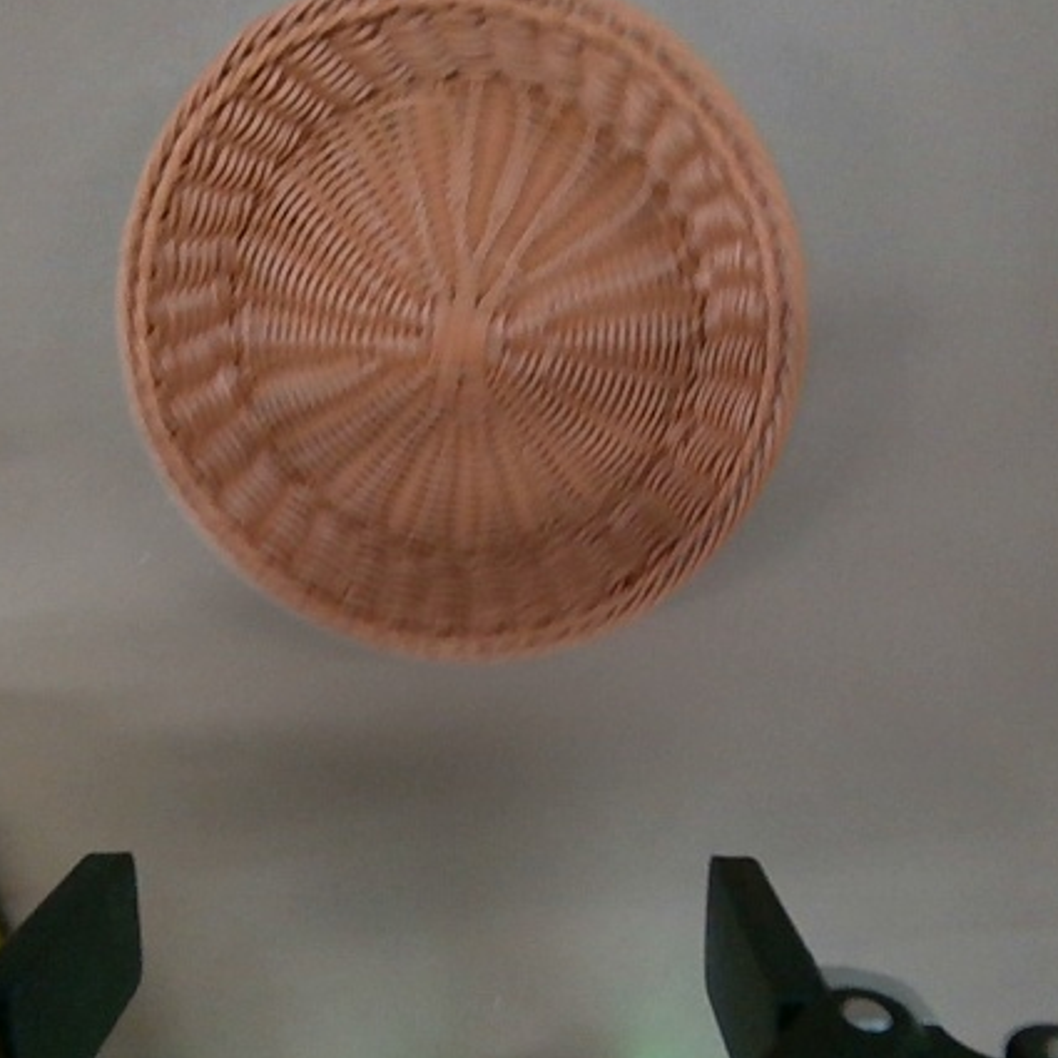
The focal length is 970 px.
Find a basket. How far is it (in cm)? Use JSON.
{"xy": [464, 280], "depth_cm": 43.9}
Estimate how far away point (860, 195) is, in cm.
43.0
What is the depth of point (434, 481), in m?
0.476
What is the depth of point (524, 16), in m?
0.360
